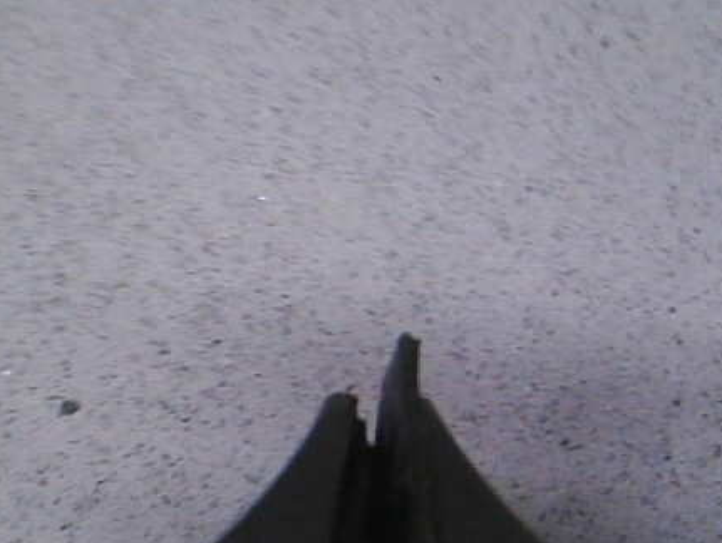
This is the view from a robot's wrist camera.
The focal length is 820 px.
1. Checking: how far is point (x=463, y=289) from my camera right now? (in m) Reply in plain English.
From the lens, point (x=463, y=289) is about 0.307 metres away.
2. Is point (x=513, y=466) further away from the camera than point (x=330, y=518)? (Y/N)
Y
3. Find the distance between point (x=340, y=374) and the camera. (in m) Reply in plain English.
Measured from the camera, point (x=340, y=374) is 0.302 metres away.
4. what's the real distance point (x=463, y=289) to point (x=330, y=518)
(in m) Reply in plain English.
The estimated distance from point (x=330, y=518) to point (x=463, y=289) is 0.227 metres.
5. What's the camera's distance to point (x=491, y=325)? (in m) Reply in plain English.
Looking through the camera, point (x=491, y=325) is about 0.300 metres away.
6. Find the real distance, not the image one, between point (x=491, y=325) and point (x=588, y=218). (in m) Reply in plain English.
The straight-line distance between point (x=491, y=325) and point (x=588, y=218) is 0.056 metres.
7. Estimate the camera's range to point (x=159, y=424). (in m) Reply in plain English.
Point (x=159, y=424) has a depth from the camera of 0.305 metres.
8. Depth to point (x=588, y=218), please. (in m) Reply in plain English.
Point (x=588, y=218) has a depth from the camera of 0.308 metres.
